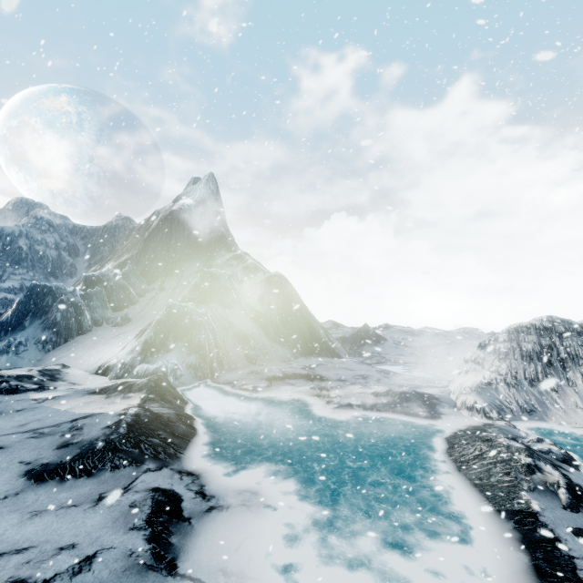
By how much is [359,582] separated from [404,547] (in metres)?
1.49

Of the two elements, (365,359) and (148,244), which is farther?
(148,244)

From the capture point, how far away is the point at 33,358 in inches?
930

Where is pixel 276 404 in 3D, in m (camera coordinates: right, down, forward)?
(-0.86, 6.48, 16.66)

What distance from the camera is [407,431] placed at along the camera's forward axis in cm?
1316

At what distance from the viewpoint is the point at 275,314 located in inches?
1348

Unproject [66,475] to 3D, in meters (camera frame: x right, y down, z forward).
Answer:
(-6.26, 5.12, 8.13)

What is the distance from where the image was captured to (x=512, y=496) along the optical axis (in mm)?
7590

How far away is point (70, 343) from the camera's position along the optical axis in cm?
2628

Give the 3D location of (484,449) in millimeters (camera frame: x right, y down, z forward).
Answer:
(6320, 5185, 9562)

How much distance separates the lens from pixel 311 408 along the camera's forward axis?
15.7 m

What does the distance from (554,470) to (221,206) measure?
197 ft

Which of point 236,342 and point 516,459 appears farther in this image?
point 236,342

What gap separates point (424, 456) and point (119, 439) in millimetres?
10526

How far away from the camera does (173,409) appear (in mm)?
14117

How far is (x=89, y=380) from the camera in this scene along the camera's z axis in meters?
20.1

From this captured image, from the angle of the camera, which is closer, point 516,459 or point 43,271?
point 516,459

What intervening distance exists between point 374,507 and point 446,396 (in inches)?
480

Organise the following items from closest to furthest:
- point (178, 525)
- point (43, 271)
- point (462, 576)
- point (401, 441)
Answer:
point (462, 576), point (178, 525), point (401, 441), point (43, 271)

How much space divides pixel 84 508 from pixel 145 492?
4.21 ft

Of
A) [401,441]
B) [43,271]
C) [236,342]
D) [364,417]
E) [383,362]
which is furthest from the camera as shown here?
[43,271]

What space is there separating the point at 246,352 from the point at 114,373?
10792mm

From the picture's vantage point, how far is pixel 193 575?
536cm
